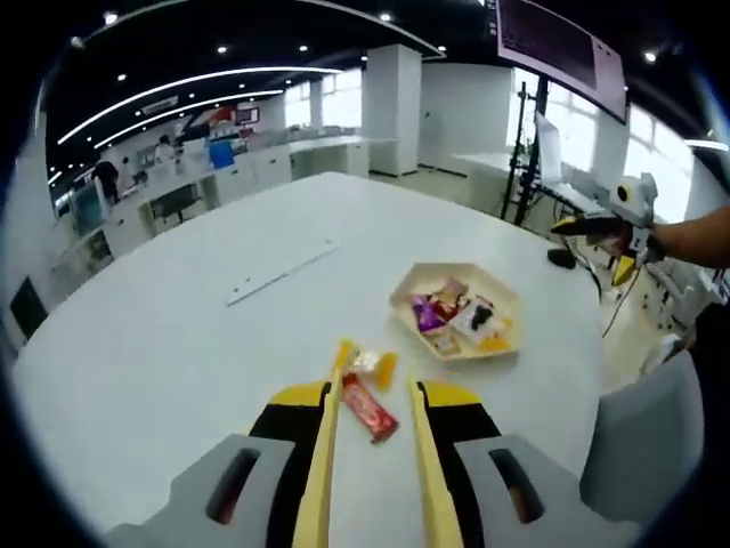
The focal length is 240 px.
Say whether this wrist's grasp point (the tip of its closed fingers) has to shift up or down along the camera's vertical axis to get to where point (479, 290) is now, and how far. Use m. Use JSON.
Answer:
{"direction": "up", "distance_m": 0.029}

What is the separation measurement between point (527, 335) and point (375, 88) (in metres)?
4.649

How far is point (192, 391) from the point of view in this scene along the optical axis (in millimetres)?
228

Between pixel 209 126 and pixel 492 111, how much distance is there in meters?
5.920

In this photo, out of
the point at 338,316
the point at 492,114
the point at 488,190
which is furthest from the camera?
the point at 492,114

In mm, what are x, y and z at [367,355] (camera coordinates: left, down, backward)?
(7, 93, -281)

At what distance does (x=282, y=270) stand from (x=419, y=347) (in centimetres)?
29.5

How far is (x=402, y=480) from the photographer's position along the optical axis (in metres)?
0.174

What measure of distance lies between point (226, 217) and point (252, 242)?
276mm

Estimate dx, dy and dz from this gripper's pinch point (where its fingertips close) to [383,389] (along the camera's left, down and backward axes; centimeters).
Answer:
(-1.5, 7.9, -13.6)

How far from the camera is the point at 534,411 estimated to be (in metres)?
0.218

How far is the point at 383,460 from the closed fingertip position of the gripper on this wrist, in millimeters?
149

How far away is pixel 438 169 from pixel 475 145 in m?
1.011

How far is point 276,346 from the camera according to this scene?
305 millimetres

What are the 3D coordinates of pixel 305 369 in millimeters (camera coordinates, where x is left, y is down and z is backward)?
(86, 114, -280)

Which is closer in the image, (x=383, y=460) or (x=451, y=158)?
(x=383, y=460)

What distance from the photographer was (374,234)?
0.571 m

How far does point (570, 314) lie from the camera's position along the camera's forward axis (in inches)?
13.79

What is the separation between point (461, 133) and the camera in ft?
12.519

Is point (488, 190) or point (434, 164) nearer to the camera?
point (488, 190)

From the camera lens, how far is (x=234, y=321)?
0.336 meters

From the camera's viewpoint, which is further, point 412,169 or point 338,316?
point 412,169

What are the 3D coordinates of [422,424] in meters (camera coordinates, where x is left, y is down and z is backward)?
(-0.017, 0.050, -0.071)

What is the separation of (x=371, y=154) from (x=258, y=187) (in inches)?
107.29

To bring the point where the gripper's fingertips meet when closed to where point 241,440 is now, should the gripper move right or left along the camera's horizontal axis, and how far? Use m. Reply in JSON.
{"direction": "left", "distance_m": 0.038}

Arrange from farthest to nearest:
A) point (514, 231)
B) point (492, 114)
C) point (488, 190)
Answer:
point (492, 114)
point (488, 190)
point (514, 231)

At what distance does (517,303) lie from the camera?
342 millimetres
